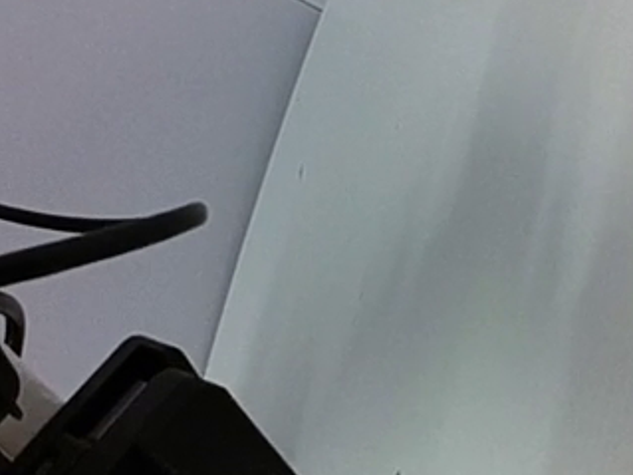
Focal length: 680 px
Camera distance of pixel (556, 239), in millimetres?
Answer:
279
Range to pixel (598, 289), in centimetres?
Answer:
24.9
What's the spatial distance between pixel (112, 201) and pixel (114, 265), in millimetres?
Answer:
58
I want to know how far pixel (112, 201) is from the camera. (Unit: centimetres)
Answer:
61.4
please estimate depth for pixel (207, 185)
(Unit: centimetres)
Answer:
64.9
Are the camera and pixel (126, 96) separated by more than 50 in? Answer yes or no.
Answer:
no
